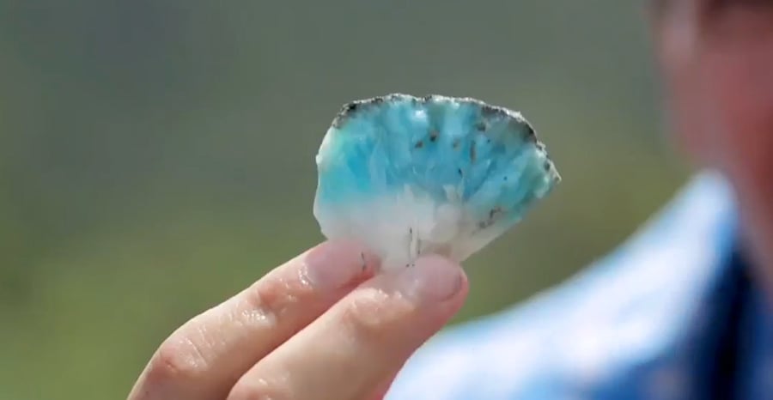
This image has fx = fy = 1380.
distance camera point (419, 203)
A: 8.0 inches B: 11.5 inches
B: 11.5 inches
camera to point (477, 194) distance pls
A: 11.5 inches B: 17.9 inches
A: 11.5 inches
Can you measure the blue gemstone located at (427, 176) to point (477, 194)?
0.5 inches.
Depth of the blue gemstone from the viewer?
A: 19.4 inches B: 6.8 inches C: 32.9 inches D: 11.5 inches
D: 11.5 inches
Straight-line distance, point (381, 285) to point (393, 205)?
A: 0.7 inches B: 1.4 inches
A: 0.7 inches
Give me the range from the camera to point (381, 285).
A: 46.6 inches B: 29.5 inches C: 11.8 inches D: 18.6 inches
C: 11.8 inches
